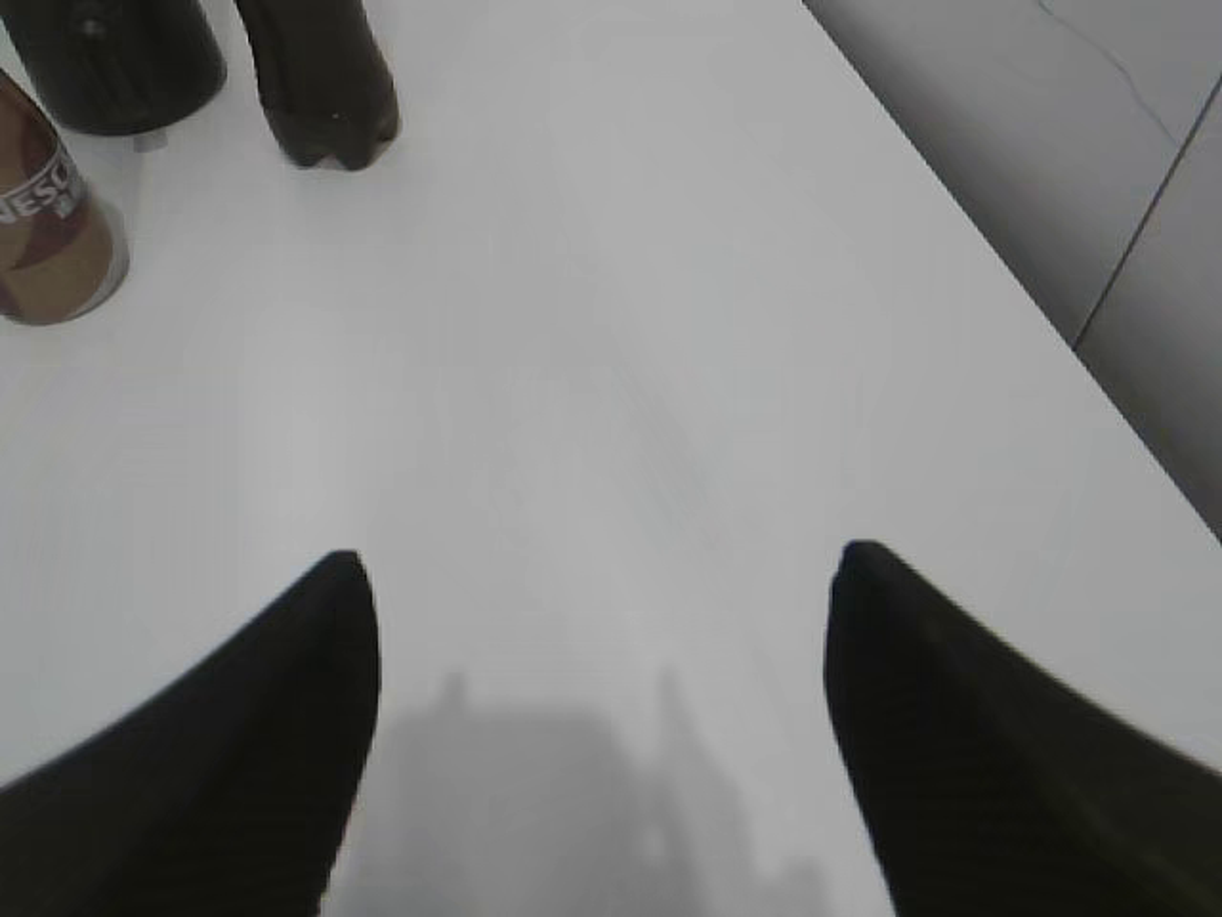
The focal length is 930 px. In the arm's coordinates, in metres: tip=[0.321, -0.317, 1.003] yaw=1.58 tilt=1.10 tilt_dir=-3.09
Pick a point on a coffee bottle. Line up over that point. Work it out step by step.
Coffee bottle: at (48, 213)
Spot straight below the gripper: (652, 900)
Gap right in the picture ≈ -0.195 m
Gap up in the picture ≈ 0.209 m
Picture right, in the arm's axes = (cos(yaw), sin(yaw)) = (cos(1.58), sin(1.58)) = (-0.009, 1.000)
Picture up, in the arm's axes = (-sin(yaw), cos(yaw)) = (-1.000, -0.009)
Move = gap right * picture right + gap up * picture up = -0.195 * (-0.009, 1.000) + 0.209 * (-1.000, -0.009) = (-0.207, -0.197) m
Goal = tip + move = (0.321, -0.317) + (-0.207, -0.197) = (0.114, -0.514) m
Distance to move = sqrt((-0.207)^2 + (-0.197)^2) = 0.286 m
Lined up before moving (within 0.02 m)? 0.286 >= 0.02, so no
